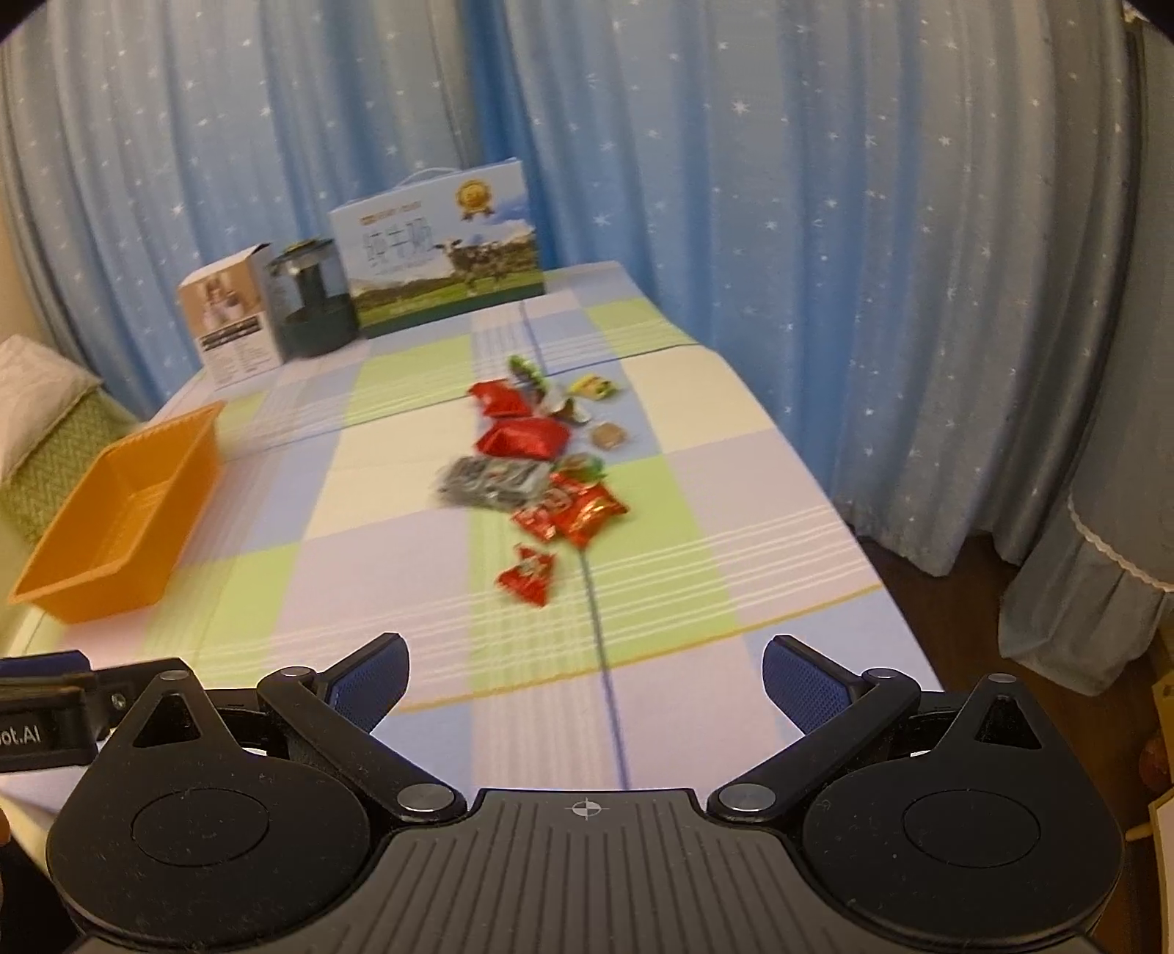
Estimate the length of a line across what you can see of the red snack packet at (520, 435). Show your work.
Real size ≈ 6.4 cm
Opposite edges: (485, 433), (567, 440)
Apparent size = √((567 − 485)² + (440 − 433)²) = 82 px
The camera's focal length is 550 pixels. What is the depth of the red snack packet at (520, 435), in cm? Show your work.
Distance = focal length × real size ÷ apparent size = 550 × 6.4 ÷ 82 = 42.9 cm
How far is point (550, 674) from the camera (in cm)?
28.2
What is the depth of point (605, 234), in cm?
86.4
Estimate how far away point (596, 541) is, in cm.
35.4
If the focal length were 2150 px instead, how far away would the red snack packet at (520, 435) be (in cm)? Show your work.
Distance = focal length × real size ÷ apparent size = 2150 × 6.4 ÷ 82 = 167.8 cm
